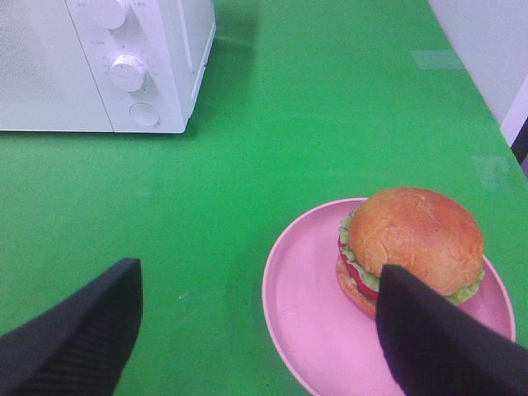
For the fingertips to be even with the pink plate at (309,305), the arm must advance 8.5 inches.
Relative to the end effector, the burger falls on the right.
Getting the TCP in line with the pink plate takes 1.8 inches right and 6.7 inches down.
